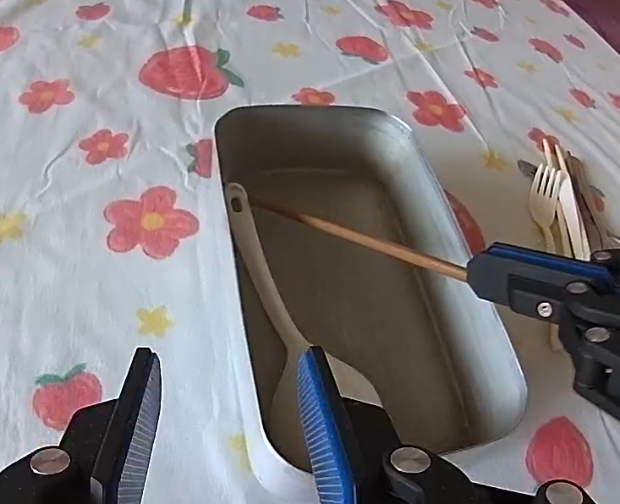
Of the two, point column 387, row 13 and point column 618, row 216, the farther is point column 387, row 13.
Point column 549, row 394 has a depth from the camera of 11 inches.
The scene depth at point column 301, row 336 is 10 inches.
Along the optical axis, point column 464, row 101 is offset behind point column 70, row 90 by 3 inches.
From the viewpoint of this photo, point column 172, row 44 is 16 inches away.
